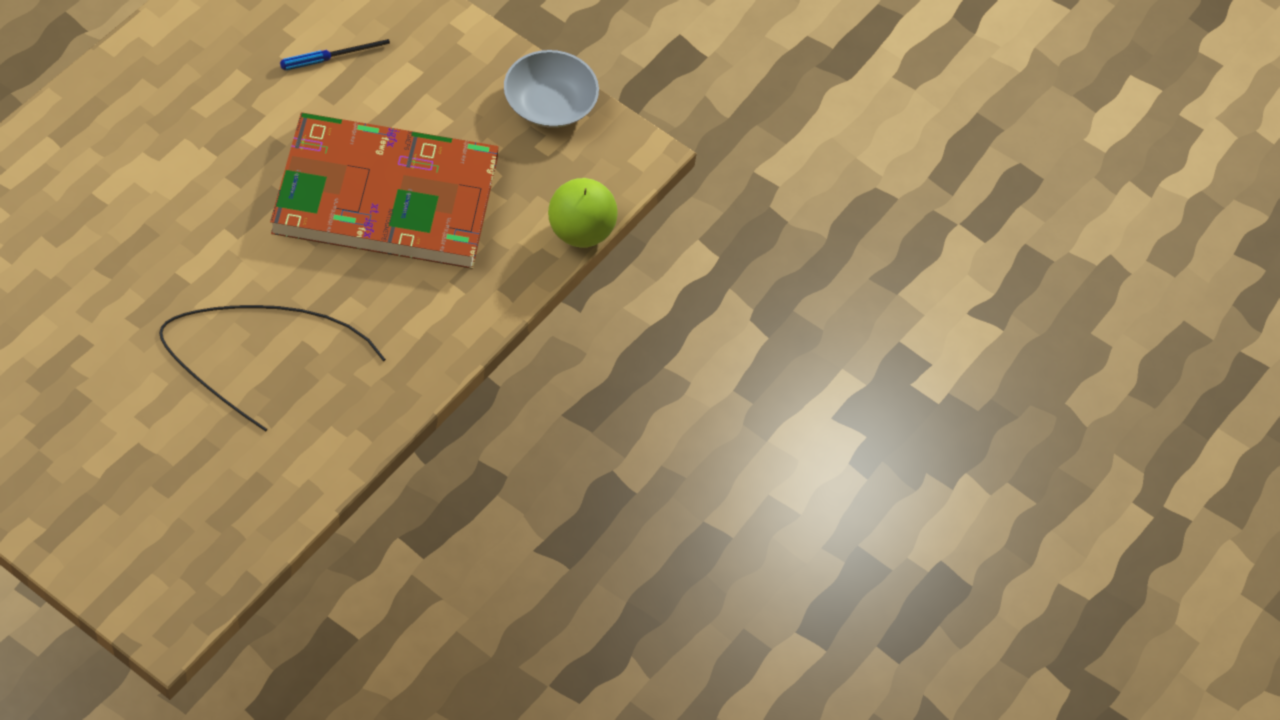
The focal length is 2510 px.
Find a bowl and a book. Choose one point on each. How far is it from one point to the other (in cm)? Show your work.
Bowl: pixel (551, 88), depth ≈ 299.5 cm
Book: pixel (385, 190), depth ≈ 287.1 cm
Gap in the image plane ≈ 22.7 cm
Depth gap = 299.5 - 287.1 = 12.4 cm
Distance = √(gap in the image plane² + depth gap²) = √(22.7² + 12.4²) = 25.9 cm
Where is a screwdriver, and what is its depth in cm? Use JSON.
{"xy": [324, 55], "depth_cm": 298.1}
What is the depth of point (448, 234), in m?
2.846
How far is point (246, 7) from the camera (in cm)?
302.6
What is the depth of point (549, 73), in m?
3.001
